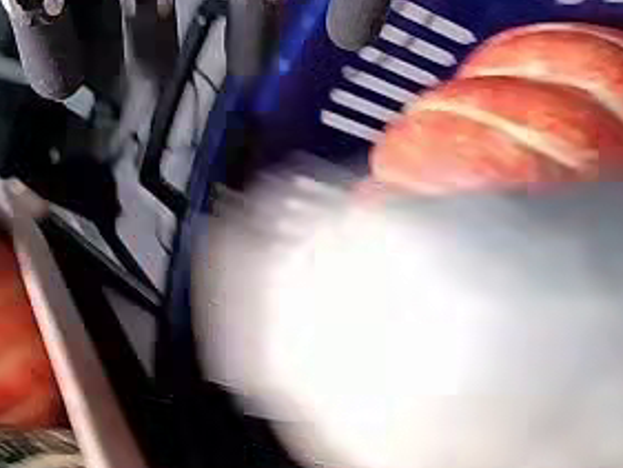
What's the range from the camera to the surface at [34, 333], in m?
0.364
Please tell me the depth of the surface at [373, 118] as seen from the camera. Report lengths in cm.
44.1
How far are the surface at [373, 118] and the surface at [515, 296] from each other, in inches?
13.7
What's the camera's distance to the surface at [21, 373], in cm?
34.9
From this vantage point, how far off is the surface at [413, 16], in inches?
16.6
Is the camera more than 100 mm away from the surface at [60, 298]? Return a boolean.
True
